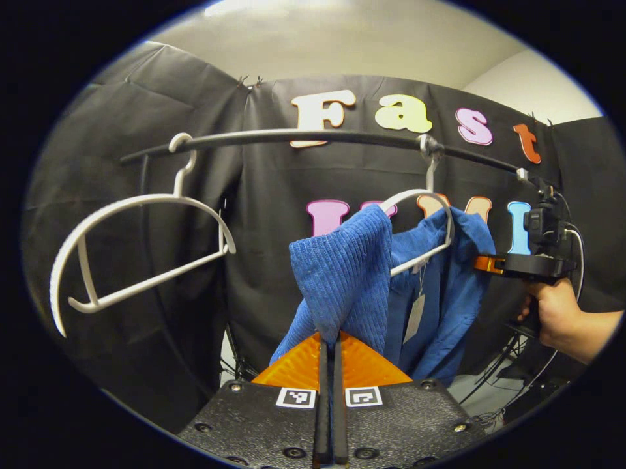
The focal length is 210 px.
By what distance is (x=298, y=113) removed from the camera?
30.74 inches

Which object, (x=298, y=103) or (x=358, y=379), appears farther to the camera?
(x=298, y=103)

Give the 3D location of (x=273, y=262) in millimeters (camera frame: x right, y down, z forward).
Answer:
(-149, 117, 765)

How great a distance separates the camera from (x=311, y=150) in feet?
2.483

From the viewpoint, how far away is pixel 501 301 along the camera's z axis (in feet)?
1.758

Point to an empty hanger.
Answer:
(128, 254)

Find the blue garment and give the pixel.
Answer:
(363,273)

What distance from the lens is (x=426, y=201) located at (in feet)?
2.195

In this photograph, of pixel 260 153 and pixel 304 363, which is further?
pixel 260 153

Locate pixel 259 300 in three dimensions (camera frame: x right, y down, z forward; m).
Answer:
(-0.216, 0.294, 0.767)

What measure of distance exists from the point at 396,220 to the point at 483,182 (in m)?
0.439

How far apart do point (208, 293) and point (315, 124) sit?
857mm

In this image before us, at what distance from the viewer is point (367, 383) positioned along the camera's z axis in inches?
2.76

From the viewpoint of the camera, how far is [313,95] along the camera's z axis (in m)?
0.768

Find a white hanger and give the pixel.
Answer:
(448,234)

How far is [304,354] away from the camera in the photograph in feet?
0.334

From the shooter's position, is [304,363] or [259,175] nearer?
[304,363]

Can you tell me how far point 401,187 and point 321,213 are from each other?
31.5 cm

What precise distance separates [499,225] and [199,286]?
1.134m

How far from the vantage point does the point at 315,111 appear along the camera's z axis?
766 mm

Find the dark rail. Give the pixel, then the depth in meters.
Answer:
[317,137], 0.218 meters
